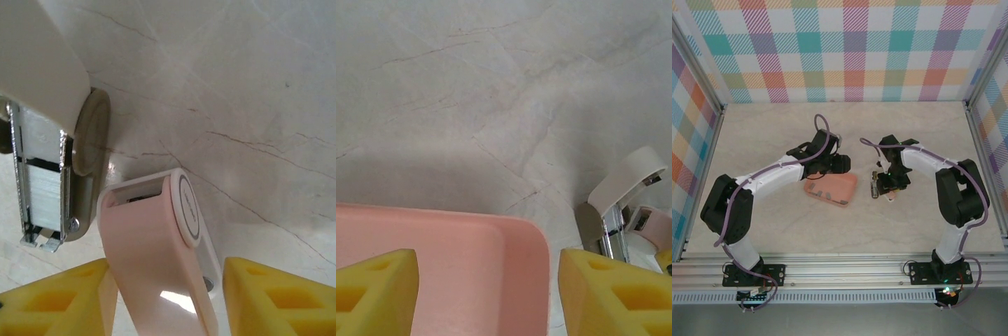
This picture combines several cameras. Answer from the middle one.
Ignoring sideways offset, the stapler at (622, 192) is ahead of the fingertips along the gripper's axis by 0.090 m.
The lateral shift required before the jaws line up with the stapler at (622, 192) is 0.080 m to the right.
